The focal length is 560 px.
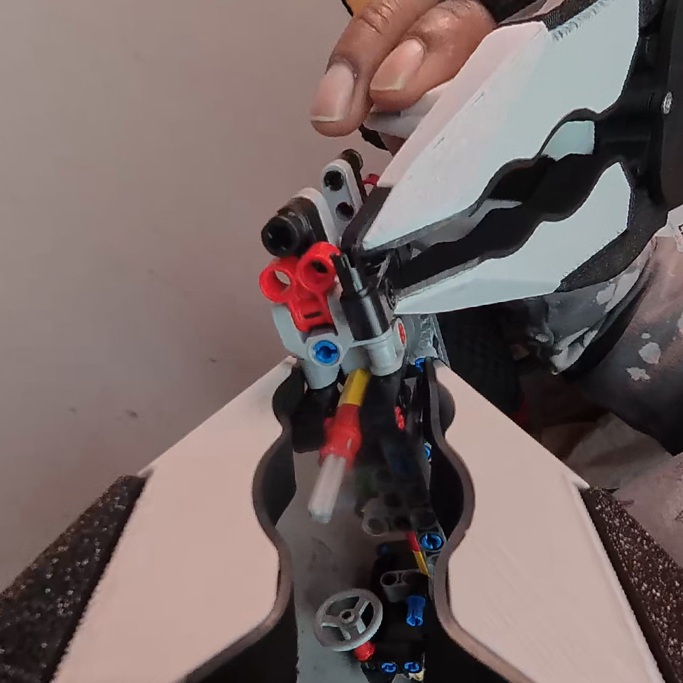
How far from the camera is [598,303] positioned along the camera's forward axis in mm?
381

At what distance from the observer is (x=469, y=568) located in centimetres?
7.4

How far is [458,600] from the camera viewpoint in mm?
69

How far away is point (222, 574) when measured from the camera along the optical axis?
74 millimetres

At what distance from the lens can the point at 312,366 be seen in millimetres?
122

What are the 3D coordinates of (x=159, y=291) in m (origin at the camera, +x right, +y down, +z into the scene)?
(-0.063, -0.014, 0.204)

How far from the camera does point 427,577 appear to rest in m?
0.17

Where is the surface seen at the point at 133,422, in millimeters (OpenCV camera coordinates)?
(-62, 26, 169)

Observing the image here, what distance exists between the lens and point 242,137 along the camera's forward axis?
0.31 metres

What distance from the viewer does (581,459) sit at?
1.46m

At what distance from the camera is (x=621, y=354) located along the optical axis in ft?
1.34

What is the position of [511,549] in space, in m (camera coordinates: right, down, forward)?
(0.025, 0.031, 0.077)
